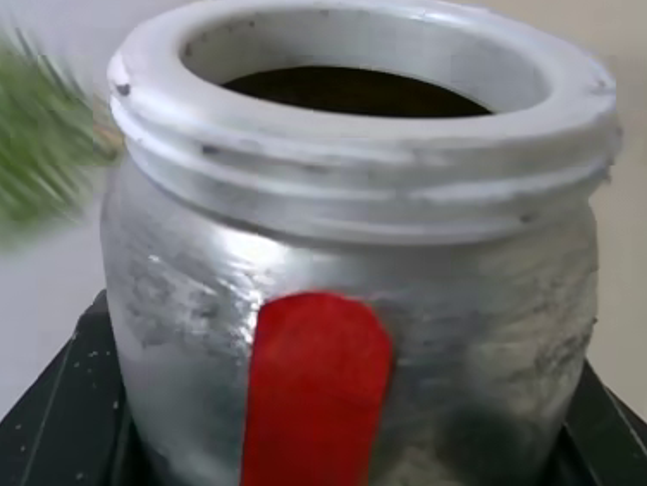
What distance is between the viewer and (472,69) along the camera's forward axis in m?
0.07

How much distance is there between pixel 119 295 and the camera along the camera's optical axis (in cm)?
6.0

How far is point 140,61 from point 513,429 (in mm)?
46

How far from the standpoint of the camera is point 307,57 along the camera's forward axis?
0.232ft

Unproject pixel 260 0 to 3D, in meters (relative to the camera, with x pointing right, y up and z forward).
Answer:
(-0.006, 0.024, 0.068)

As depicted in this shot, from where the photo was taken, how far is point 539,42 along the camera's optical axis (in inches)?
2.66

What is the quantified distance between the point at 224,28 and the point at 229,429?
1.50 inches

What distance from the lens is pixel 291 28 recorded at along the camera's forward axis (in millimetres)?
69

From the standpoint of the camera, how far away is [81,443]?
0.191 feet

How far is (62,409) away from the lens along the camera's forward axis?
6.2 cm

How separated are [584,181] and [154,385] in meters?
0.04

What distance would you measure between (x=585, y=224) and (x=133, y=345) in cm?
4.2

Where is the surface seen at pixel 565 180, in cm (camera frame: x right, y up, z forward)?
(2.0, 0.5, 5.8)

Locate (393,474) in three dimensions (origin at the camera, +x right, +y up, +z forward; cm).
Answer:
(0.6, -1.9, 5.7)

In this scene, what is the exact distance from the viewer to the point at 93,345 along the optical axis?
0.225 ft

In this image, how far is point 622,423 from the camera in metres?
0.07
